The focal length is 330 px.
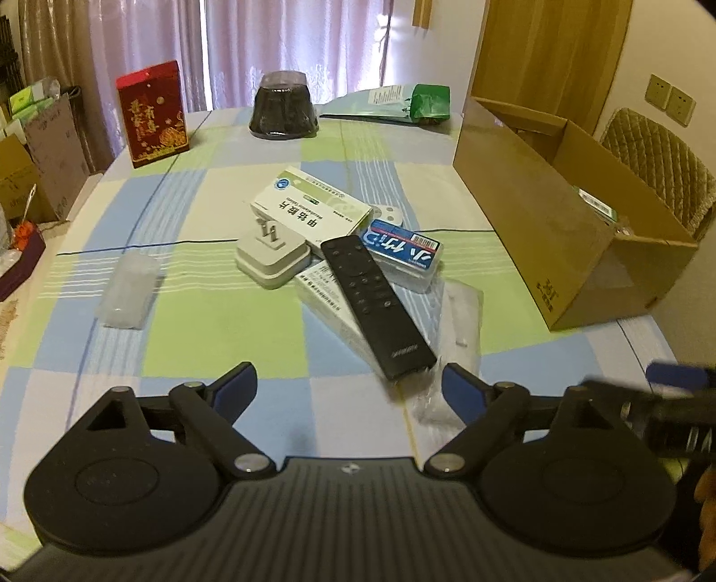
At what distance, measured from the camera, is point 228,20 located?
101.4 centimetres

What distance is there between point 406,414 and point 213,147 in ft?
1.657

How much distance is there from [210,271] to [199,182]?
0.611 feet

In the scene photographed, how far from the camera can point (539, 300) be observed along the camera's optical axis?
1.035ft

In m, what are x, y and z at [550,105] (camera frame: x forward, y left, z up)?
(0.708, -0.554, 0.501)

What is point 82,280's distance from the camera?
0.295 m

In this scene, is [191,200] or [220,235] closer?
[220,235]

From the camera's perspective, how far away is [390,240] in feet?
1.065

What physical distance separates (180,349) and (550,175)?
14.98 inches

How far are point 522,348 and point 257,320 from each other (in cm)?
24.6

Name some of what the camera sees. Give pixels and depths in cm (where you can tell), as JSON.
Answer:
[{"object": "white plug adapter", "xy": [273, 258], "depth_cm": 30.4}, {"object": "red box", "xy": [152, 112], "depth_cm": 40.6}, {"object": "white medicine box", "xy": [309, 211], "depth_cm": 34.4}, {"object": "open cardboard box", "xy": [551, 202], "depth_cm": 28.1}, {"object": "blue-labelled clear case", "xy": [403, 253]}, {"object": "green packet", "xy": [403, 103], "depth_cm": 58.6}]

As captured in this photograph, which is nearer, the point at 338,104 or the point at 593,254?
the point at 593,254

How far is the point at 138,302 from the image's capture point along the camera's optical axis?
10.98 inches

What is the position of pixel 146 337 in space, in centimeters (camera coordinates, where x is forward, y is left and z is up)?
(26.1, 18.5, -4.6)

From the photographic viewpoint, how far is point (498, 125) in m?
0.353

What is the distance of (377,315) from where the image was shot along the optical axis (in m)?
0.247

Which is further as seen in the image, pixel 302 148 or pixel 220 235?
pixel 302 148

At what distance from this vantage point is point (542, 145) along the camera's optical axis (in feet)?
1.569
